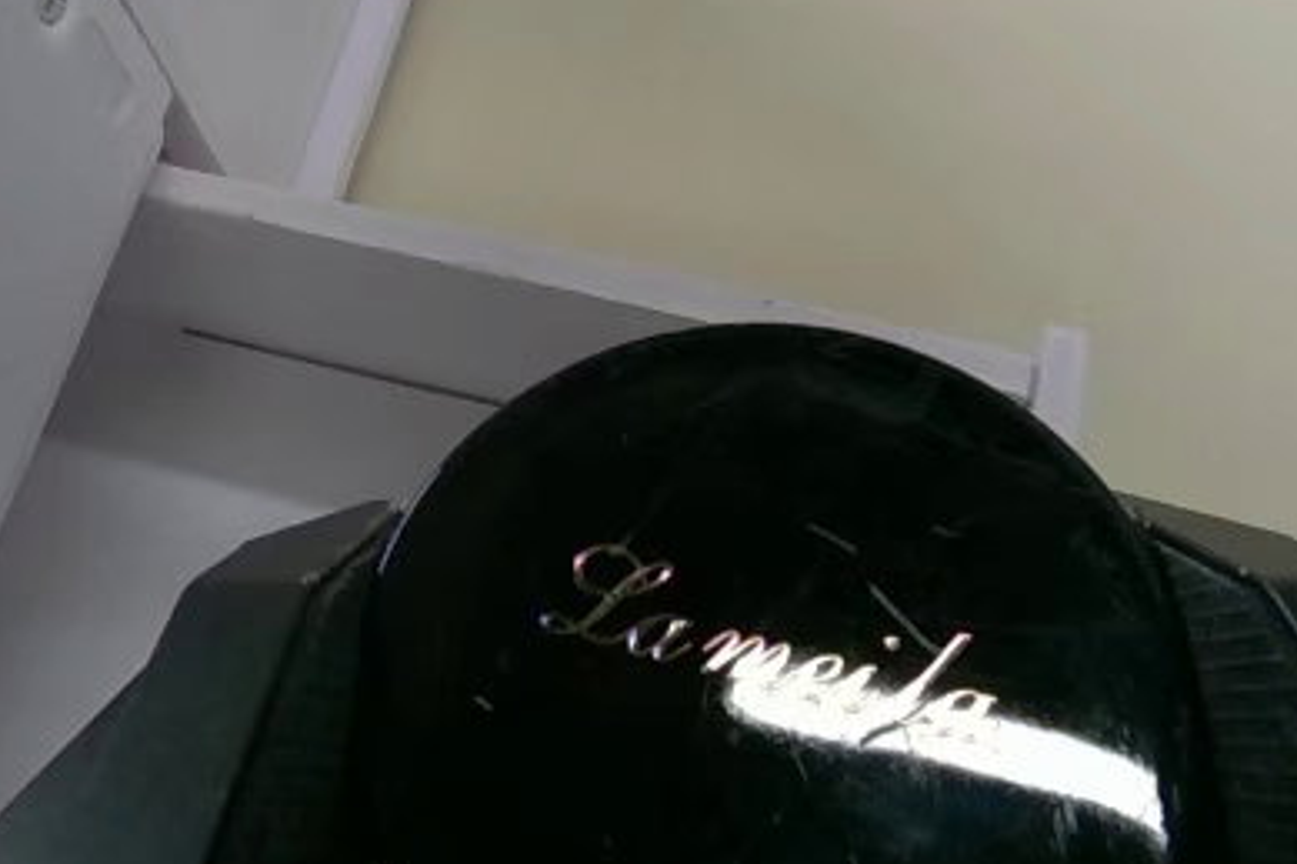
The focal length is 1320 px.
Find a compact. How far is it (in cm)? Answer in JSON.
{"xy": [775, 725], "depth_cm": 7.4}
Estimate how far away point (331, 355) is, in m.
0.172
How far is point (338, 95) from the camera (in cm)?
20.6
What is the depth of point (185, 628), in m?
0.073
